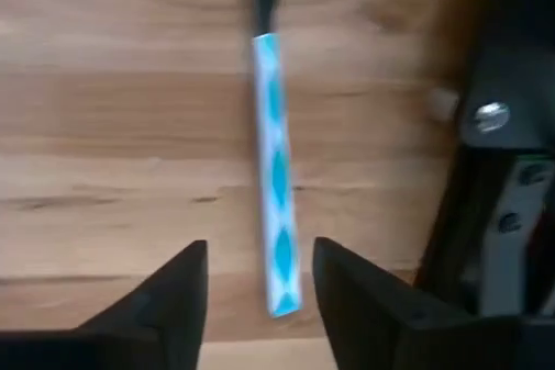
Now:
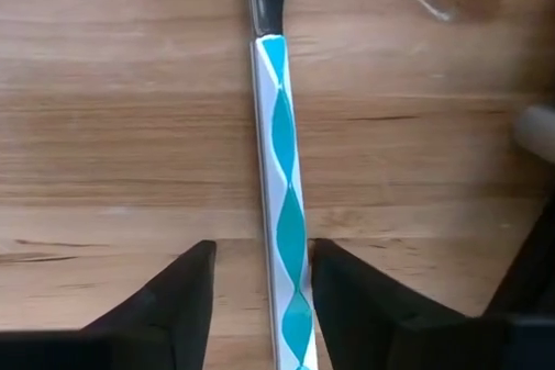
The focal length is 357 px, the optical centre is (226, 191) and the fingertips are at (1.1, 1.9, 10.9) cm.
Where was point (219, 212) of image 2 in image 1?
[224, 164]
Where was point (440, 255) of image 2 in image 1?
[385, 202]
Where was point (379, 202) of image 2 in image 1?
[338, 159]
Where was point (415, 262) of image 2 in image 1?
[369, 208]
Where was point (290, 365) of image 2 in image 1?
[278, 291]
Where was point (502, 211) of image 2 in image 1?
[425, 168]
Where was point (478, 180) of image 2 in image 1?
[405, 143]
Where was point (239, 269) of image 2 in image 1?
[238, 211]
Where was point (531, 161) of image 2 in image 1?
[440, 130]
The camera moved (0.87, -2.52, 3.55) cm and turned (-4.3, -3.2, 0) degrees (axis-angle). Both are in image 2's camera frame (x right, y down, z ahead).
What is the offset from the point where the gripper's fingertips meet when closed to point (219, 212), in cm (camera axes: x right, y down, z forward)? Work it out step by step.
In image 1: (224, 164)
Lens distortion: small
With the camera's turn undone = (224, 164) rotated by (4.3, 3.2, 0) degrees = (244, 137)
Shift in y = 137 - 212 = -75 px
Pixels from centre = 137 - 191 = -54 px
Depth = (focal length × move down - pixels from centre × move ahead) / shift = (357 × (-2.52) - (-54) × 3.55) / (-75) = (-899.64 - (-191.7)) / (-75) = -707.94 / (-75) = 9.4 cm
Right of the camera = (x - centre x) × depth / focal length = (219 - 226) × 9.4 / 357 = -0.2 cm
Down from the camera = (y - centre y) × depth / focal length = (212 - 191) × 9.4 / 357 = 0.6 cm
Offset = (right, down, depth) - fingertips = (-0.2, 0.6, 9.4) - (1.1, 1.9, 10.9) = (-1.3, -1.3, -1.5) cm
Between the fingers? maybe
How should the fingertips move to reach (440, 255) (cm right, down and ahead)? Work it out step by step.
In image 1: (385, 202)
Lens distortion: small
With the camera's turn undone = (385, 202) rotated by (4.3, 3.2, 0) degrees = (410, 175)
Shift in y = 175 - 255 = -80 px
Pixels from centre = 175 - 191 = -16 px
Depth = (focal length × move down - pixels from centre × move ahead) / shift = (357 × (-2.52) - (-16) × 3.55) / (-80) = (-899.64 - (-56.8)) / (-80) = -842.84 / (-80) = 10.5 cm
Right of the camera = (x - centre x) × depth / focal length = (440 - 226) × 10.5 / 357 = 6.3 cm
Down from the camera = (y - centre y) × depth / focal length = (255 - 191) × 10.5 / 357 = 1.9 cm
Offset = (right, down, depth) - fingertips = (6.3, 1.9, 10.5) - (1.1, 1.9, 10.9) = (5.2, 0.0, -0.4) cm
Between the fingers? no
